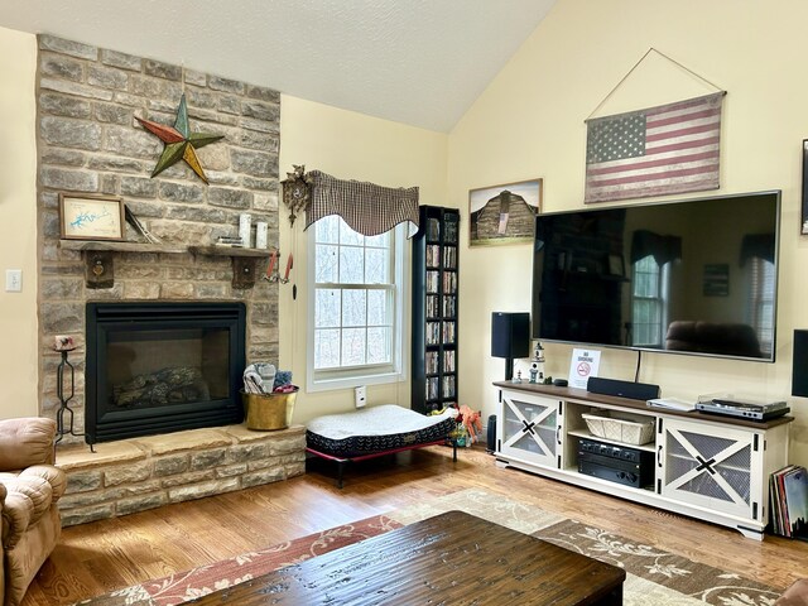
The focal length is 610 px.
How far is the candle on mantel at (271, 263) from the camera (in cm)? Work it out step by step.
Edges: (275, 251), (269, 278)
Physical size ~ 19.4 cm
Apparent size = sqrt((275 - 269)**2 + (278 - 251)**2) = 28 px
Distance from the camera = focal length * physical size / apparent size = 610 * 19.4 / 28 = 422.6 cm
